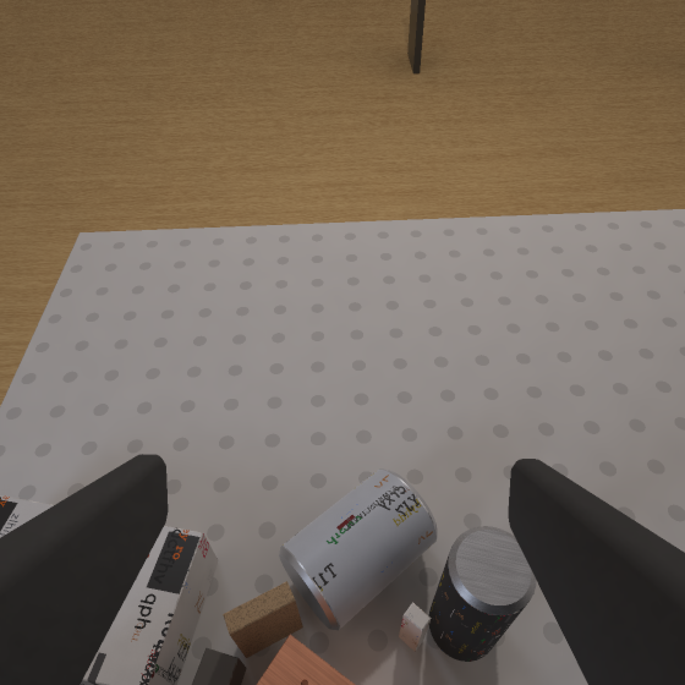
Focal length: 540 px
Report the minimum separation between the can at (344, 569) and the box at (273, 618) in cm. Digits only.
0.9
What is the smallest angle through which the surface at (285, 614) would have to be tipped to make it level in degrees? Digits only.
90
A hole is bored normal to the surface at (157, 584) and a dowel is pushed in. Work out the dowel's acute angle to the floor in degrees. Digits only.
90
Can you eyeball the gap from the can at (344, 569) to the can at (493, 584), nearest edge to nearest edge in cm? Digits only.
2.6
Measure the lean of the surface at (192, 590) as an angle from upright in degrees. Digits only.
0
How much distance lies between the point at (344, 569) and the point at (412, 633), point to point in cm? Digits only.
6.6
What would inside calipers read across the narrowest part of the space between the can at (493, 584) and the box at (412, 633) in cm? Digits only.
0.7
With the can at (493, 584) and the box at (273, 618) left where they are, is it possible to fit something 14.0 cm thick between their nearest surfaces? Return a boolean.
False
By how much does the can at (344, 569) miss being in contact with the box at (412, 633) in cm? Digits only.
2.5
